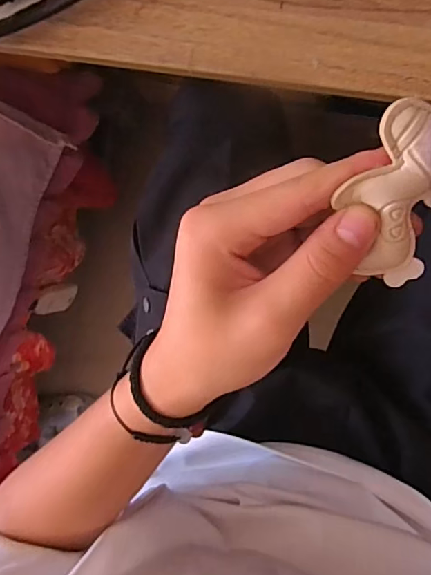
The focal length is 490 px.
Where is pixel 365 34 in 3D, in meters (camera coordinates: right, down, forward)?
(0.083, -0.142, 0.265)

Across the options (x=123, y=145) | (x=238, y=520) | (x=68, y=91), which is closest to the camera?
(x=238, y=520)

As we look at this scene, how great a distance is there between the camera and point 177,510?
0.373 meters

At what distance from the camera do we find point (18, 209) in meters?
0.640

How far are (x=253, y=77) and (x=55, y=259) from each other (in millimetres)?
591

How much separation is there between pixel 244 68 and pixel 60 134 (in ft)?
1.375

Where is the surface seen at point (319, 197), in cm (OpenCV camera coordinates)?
(4.0, -3.5, 18.7)

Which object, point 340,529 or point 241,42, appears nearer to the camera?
point 241,42

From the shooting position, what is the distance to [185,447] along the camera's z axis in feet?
1.520

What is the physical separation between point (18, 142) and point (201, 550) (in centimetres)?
48.8

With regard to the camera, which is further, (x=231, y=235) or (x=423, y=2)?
(x=423, y=2)

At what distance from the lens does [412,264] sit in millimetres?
204

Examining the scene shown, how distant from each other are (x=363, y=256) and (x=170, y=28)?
0.188 metres

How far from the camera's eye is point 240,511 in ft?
1.253

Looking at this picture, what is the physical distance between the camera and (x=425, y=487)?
431 millimetres

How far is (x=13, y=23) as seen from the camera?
0.291 metres

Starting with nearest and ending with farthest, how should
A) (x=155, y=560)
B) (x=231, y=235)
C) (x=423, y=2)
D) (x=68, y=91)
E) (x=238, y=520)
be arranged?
(x=231, y=235) < (x=423, y=2) < (x=155, y=560) < (x=238, y=520) < (x=68, y=91)

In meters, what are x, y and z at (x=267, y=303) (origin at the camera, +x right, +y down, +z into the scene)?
(0.021, 0.006, 0.196)

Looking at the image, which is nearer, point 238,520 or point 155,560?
point 155,560

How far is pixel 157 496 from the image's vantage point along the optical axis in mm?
377

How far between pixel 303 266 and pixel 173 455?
31.8 centimetres

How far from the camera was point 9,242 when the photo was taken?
0.647 meters

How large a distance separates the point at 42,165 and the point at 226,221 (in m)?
0.522
